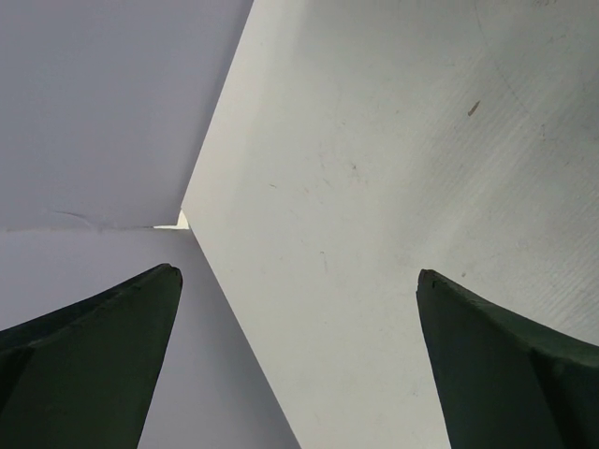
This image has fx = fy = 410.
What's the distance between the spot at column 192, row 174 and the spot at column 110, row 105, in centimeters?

17

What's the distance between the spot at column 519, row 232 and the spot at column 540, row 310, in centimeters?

5

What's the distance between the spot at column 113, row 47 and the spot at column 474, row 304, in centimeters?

53

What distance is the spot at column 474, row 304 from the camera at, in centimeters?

10

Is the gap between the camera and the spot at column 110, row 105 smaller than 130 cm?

yes

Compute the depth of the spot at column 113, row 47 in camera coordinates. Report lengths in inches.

19

